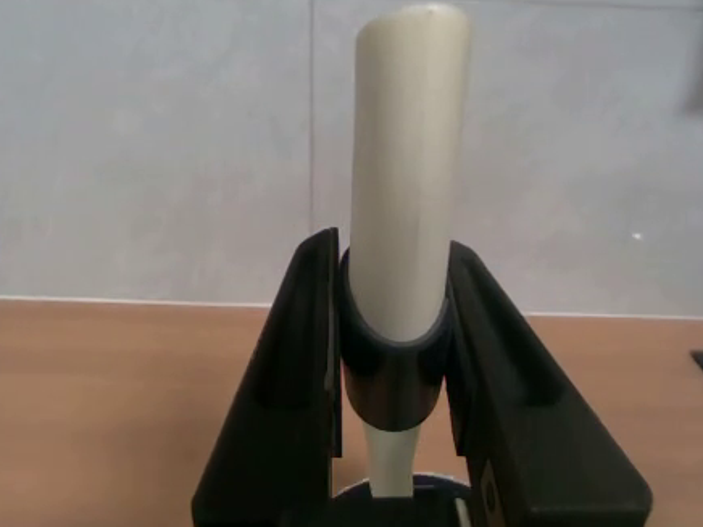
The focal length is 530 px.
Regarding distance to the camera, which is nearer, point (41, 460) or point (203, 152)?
point (41, 460)

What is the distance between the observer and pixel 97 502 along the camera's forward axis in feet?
1.48

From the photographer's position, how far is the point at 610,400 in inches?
24.51

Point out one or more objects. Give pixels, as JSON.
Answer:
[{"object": "cream-handled knife", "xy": [408, 157]}]

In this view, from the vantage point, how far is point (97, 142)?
24.32 inches

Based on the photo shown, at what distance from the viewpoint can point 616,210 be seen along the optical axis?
2.218 feet

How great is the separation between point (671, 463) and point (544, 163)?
364 millimetres

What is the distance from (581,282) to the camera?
29.18 inches

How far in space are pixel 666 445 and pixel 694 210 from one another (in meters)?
0.31

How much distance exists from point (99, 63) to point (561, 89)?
0.51 meters

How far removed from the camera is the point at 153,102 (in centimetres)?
59.2

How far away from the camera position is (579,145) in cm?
62.7

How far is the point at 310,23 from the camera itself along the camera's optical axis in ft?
1.80

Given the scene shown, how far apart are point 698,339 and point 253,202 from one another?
0.66m

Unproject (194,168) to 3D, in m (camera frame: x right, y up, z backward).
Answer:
(-0.194, 0.116, -0.637)

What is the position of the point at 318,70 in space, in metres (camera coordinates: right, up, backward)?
(-0.037, 0.212, -0.576)

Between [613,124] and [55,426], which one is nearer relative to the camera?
[55,426]

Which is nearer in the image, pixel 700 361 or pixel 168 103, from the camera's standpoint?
pixel 168 103
